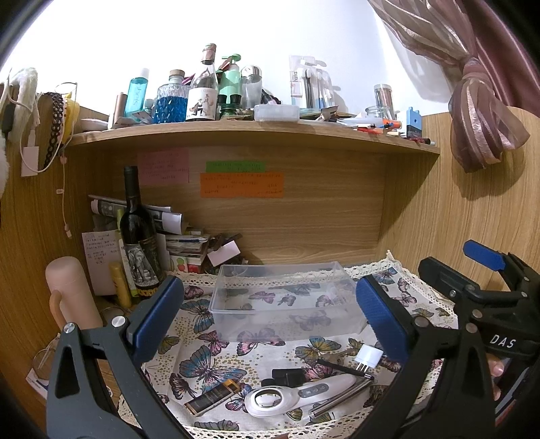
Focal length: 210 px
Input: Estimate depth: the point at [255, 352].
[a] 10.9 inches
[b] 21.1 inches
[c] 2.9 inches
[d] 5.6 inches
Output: [a]
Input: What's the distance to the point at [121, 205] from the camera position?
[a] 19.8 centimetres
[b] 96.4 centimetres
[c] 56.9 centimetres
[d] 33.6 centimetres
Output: [d]
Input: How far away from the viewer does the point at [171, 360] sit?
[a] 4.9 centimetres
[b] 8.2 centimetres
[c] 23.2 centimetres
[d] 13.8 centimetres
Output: [c]
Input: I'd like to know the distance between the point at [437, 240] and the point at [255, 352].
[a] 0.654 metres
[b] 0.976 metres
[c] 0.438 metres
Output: [c]
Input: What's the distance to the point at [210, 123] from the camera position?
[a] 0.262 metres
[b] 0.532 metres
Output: [a]
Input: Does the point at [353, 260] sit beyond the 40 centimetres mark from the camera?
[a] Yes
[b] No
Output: [a]
